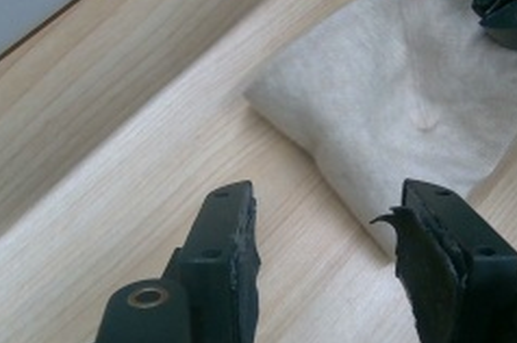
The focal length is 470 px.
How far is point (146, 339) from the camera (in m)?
0.07
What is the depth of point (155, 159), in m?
0.17
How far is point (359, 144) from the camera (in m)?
0.16
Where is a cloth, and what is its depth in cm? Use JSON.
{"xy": [392, 92], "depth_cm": 16.6}
